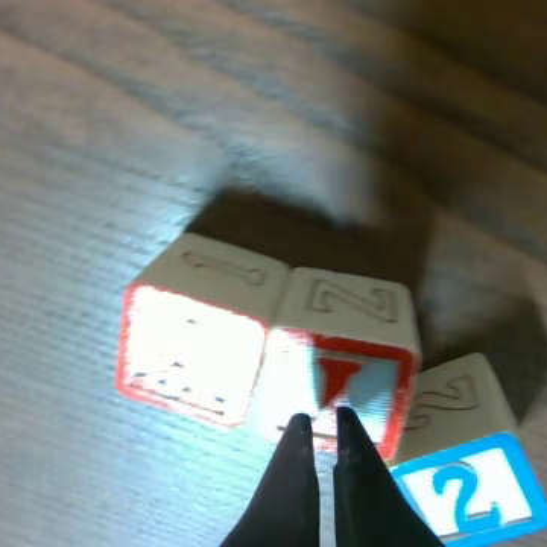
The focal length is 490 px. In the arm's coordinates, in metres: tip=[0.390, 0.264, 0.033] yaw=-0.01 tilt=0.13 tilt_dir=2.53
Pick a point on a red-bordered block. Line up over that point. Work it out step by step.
Red-bordered block: pixel (344, 357)
Spot straight below the gripper: (325, 349)
Gap right in the picture ≈ 0.007 m
Gap up in the picture ≈ 0.015 m
Picture right, in the arm's axes = (cos(yaw), sin(yaw)) = (cos(-0.01), sin(-0.01)) = (1.000, -0.010)
Picture up, in the arm's axes = (-sin(yaw), cos(yaw)) = (0.010, 1.000)
Move = gap right × picture right + gap up × picture up = 0.007 × (1.000, -0.010) + 0.015 × (0.010, 1.000) = (0.007, 0.015) m
Target = tip + move = (0.390, 0.264) + (0.007, 0.015) = (0.397, 0.279) m
Length of the move = √(0.007² + 0.015²) = 0.017 m
Already lined up (within 0.02 m)? 0.017 < 0.02, so yes
